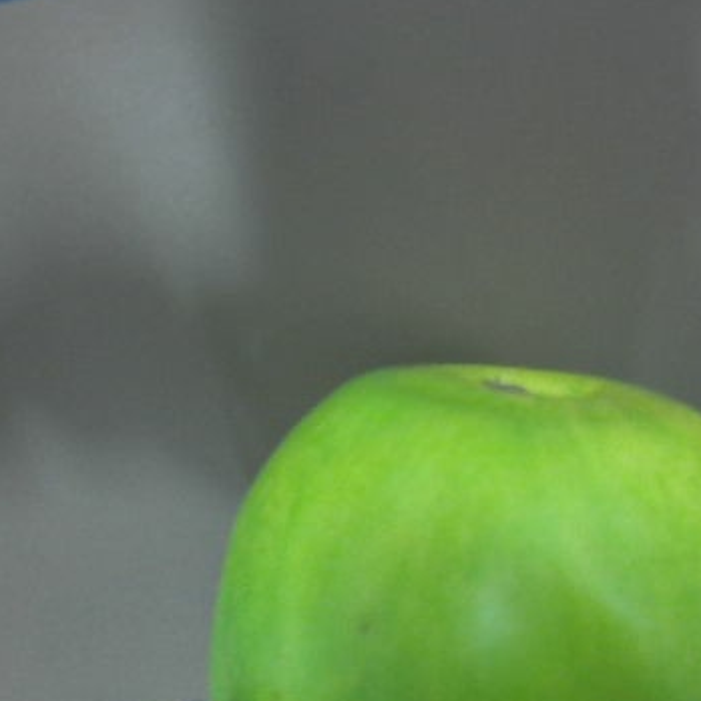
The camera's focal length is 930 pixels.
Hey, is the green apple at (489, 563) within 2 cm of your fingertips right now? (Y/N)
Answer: N.
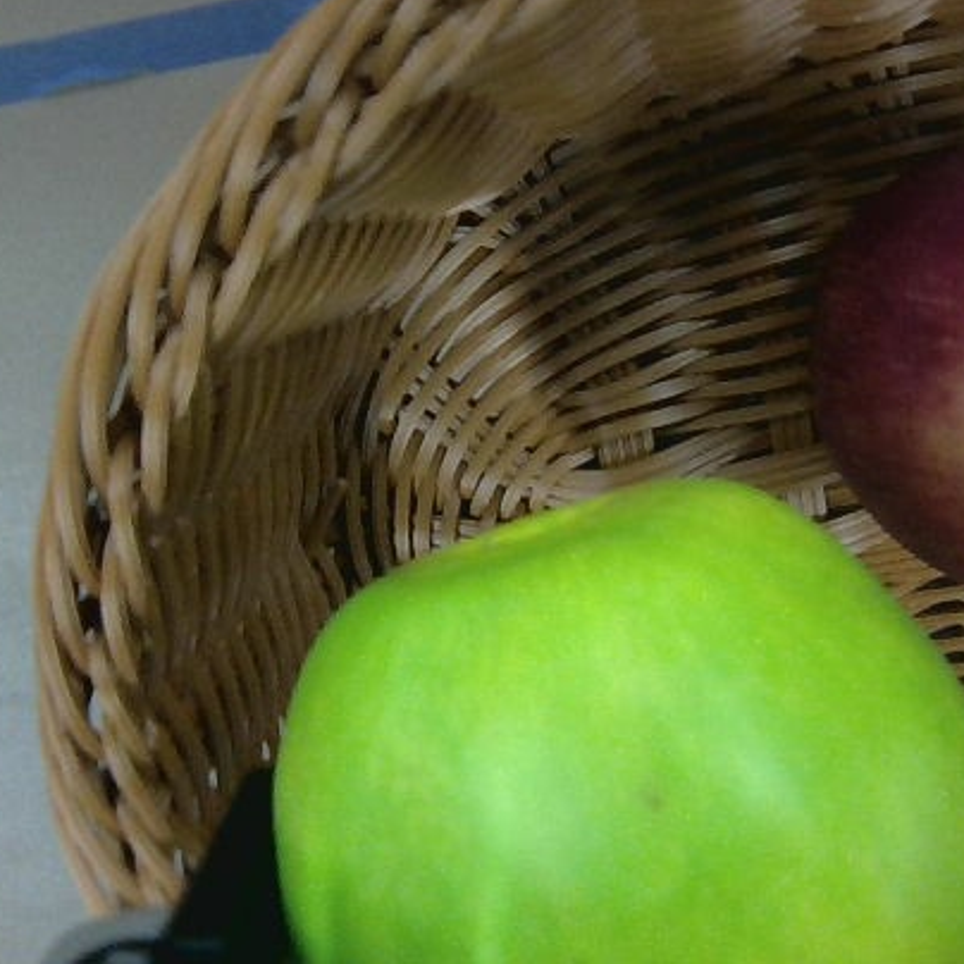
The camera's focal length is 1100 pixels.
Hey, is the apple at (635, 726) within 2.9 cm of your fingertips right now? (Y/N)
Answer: N.
